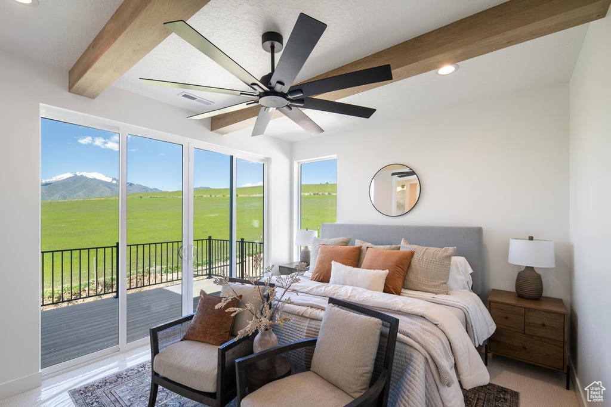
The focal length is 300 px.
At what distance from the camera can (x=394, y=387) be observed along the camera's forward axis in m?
1.82

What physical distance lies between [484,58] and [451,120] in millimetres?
1139

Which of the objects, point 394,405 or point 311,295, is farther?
point 311,295

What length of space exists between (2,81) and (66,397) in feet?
8.31

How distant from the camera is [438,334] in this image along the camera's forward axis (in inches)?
78.3

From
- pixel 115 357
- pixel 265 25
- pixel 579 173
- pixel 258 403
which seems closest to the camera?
pixel 258 403

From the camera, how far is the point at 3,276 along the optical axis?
7.79 feet

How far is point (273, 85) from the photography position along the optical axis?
1.91m

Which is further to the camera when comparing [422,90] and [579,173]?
[422,90]

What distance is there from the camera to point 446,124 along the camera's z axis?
3.55 metres

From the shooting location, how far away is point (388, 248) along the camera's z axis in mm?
3361

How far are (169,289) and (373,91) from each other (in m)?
3.20

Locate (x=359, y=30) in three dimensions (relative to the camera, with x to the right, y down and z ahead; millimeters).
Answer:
(370, -1190, 2070)

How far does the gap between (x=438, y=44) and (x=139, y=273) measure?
3.54 m

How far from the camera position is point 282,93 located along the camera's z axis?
2.01 metres

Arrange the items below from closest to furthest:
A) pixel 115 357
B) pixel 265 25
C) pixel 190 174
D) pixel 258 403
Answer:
pixel 258 403 → pixel 265 25 → pixel 115 357 → pixel 190 174

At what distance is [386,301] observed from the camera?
2363 millimetres

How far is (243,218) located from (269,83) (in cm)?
285

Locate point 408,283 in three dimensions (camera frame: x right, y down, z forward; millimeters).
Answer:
(1017, 790, 2984)

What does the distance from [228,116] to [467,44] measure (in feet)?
8.57

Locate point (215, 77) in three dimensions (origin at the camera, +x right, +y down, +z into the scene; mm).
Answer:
(-827, -1151, 2762)

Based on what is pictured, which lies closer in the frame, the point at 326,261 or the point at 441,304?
the point at 441,304

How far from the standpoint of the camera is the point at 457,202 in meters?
3.47
